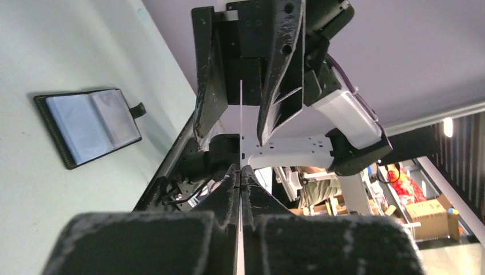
**I'd like to know the width of the card holder. (Unit: millimeters)**
About 102 mm.

